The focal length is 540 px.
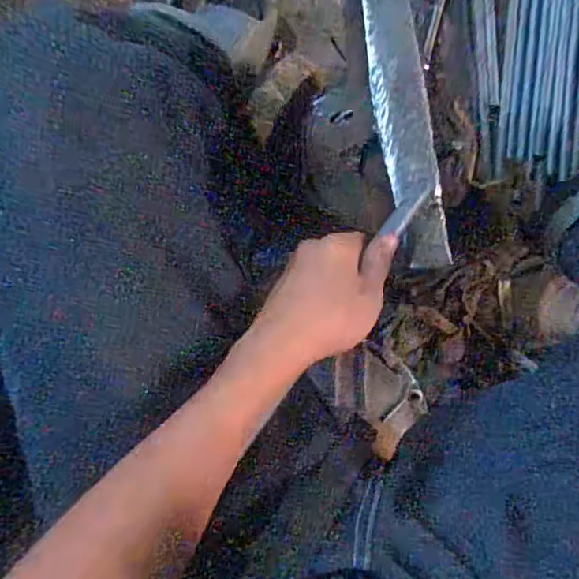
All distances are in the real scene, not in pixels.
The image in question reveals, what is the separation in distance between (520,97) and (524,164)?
0.096 m

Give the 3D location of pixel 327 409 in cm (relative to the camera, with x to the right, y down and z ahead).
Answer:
(3.1, 9.2, 40.5)

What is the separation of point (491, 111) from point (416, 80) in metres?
0.372

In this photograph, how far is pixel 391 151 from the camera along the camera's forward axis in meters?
0.448

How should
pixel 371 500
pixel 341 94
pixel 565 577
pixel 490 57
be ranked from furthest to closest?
pixel 490 57 > pixel 341 94 > pixel 371 500 > pixel 565 577

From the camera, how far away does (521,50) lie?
0.753 m

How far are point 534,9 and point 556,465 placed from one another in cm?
67.7

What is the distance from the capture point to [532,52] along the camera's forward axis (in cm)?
75.0

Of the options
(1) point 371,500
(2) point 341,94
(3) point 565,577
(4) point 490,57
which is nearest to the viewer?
(3) point 565,577

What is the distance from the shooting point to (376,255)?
38.3 centimetres

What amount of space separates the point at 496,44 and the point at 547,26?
0.244 ft

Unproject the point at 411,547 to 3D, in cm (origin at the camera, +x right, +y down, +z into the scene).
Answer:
(8.0, 16.7, 33.7)

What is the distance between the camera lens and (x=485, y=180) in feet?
2.491

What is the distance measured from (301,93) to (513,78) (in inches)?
13.55

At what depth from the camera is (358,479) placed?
37.2 centimetres

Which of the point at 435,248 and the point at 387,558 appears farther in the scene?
the point at 435,248

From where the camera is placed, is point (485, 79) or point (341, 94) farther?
point (485, 79)

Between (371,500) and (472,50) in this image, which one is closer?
(371,500)

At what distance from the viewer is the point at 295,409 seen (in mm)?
398

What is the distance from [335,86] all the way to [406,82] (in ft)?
0.612

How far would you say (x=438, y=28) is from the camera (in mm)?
755

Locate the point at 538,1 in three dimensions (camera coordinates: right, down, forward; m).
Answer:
(0.356, -0.408, 0.747)

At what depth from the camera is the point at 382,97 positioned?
44.7 cm
